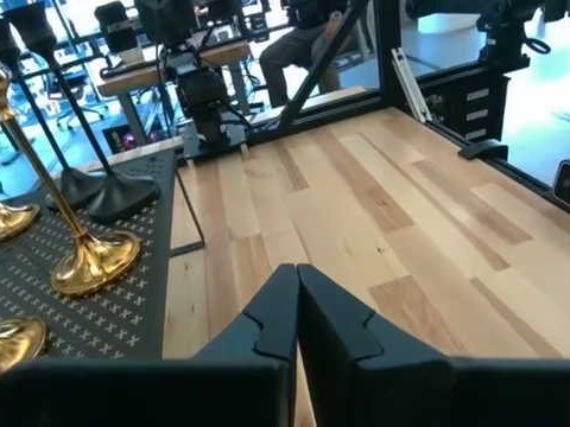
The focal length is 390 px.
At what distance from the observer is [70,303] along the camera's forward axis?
0.804 feet

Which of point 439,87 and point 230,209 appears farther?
point 439,87

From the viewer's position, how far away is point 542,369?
3.6 centimetres

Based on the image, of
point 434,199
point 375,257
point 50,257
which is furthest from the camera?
point 434,199

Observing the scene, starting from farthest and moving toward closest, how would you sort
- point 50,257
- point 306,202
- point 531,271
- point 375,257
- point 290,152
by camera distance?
point 290,152 > point 306,202 > point 375,257 > point 531,271 > point 50,257

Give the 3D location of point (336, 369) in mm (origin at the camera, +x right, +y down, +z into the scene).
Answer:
(9, 27, 67)

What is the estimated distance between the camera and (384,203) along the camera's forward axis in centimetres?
52.1

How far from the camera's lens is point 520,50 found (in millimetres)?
815

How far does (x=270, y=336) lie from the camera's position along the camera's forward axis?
0.213ft

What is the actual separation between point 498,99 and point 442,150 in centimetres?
34.2

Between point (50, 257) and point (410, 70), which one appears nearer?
point (50, 257)

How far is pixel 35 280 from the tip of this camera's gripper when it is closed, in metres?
0.258

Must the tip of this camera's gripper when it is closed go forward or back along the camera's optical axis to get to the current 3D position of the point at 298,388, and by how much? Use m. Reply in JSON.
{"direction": "forward", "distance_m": 0.208}

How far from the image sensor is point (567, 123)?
256.0cm

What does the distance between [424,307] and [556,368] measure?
35.2 centimetres

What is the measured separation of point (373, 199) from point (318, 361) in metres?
0.473

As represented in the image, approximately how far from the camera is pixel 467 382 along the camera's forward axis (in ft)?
0.116

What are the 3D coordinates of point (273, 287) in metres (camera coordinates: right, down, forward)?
(-0.003, 0.017, 0.087)

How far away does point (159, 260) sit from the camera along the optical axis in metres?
0.271

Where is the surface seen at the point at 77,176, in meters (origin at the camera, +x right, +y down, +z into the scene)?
(-0.216, -0.039, 0.387)

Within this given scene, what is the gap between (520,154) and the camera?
2363 millimetres

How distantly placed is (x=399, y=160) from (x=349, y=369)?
0.586 m

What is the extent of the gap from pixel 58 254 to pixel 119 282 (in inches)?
3.52

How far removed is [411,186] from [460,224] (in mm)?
104

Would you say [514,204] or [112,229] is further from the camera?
[514,204]

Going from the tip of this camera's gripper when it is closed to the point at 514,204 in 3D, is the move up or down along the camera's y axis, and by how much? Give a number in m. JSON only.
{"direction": "up", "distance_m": 0.031}

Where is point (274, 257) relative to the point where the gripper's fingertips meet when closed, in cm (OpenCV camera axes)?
(-1.7, 3.4, 36.3)
